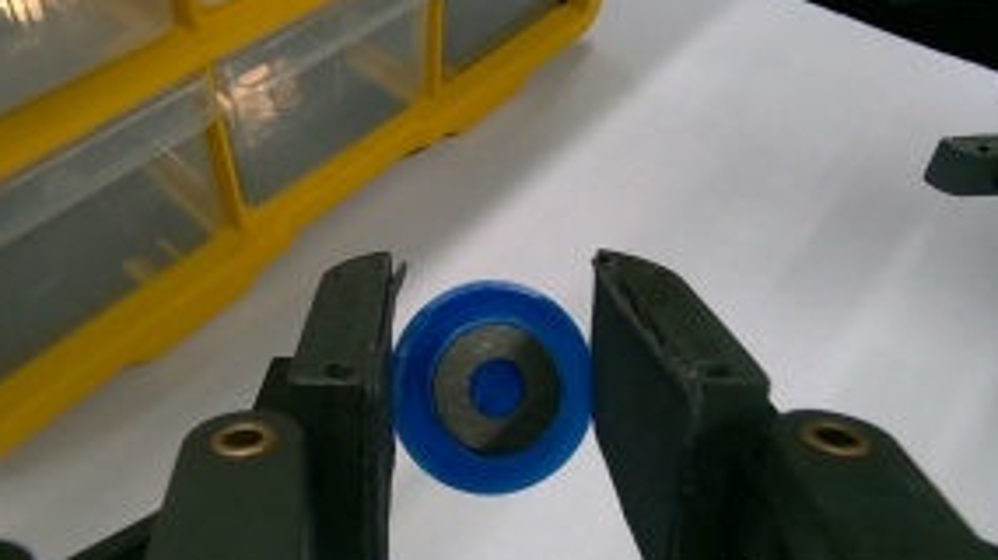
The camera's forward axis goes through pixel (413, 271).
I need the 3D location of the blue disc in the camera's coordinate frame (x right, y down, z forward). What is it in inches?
(0.4, 0.5, 3.8)
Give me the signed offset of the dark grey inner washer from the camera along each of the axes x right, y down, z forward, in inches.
(0.4, 0.8, 3.8)
